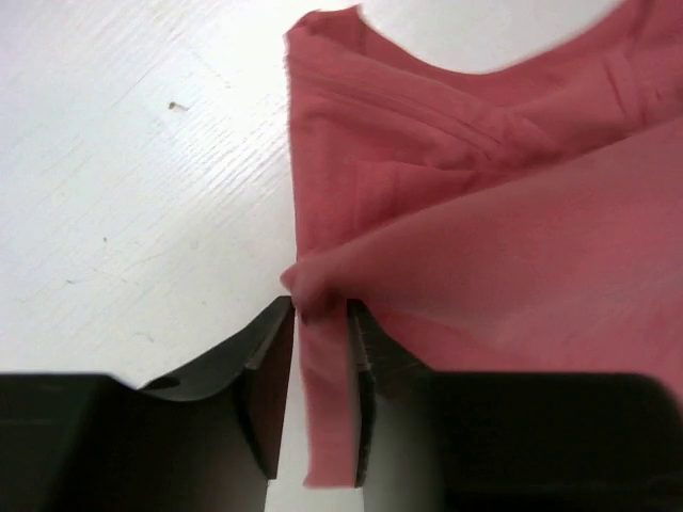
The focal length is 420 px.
Approach-axis distance from fingertips to the pink cloth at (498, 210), please. Use a full sentence.
=> Along where the gripper points, the separation between its tips and the pink cloth is 2.0 in.
How far is the pink cloth displaced sideways from the gripper fingers? Use a full sentence.
=> The lateral offset of the pink cloth from the gripper fingertips is 3.0 in right.
